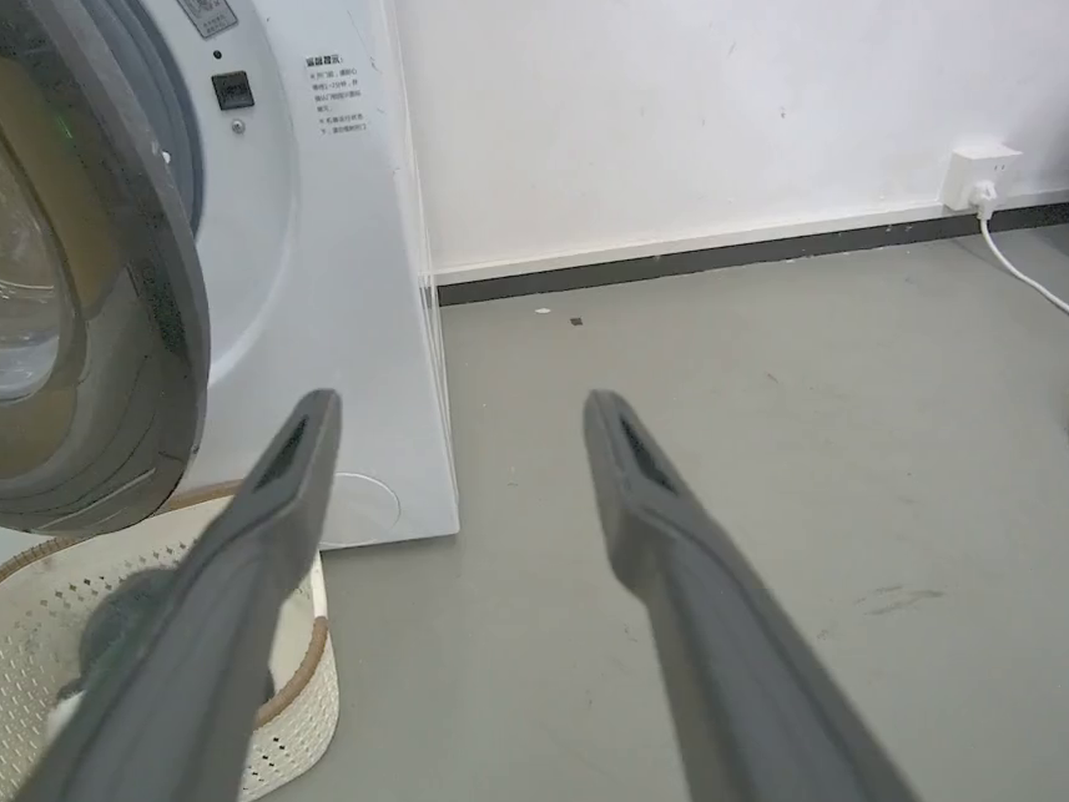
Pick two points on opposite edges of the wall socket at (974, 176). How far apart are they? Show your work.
Physical span ≈ 9.5 cm
Opposite edges: (948, 168), (1007, 186)
Span in pixels = √((1007 - 948)² + (186 - 168)²) = 62 px
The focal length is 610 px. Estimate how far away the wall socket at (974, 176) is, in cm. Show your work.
Distance from the camera = focal length × physical span / span in pixels = 610 × 9.5 / 62 = 93.5 cm
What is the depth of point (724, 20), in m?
0.84
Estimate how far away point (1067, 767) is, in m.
0.43
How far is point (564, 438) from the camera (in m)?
0.79
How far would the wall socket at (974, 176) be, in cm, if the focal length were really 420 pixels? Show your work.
Distance from the camera = focal length × physical span / span in pixels = 420 × 9.5 / 62 = 64.4 cm
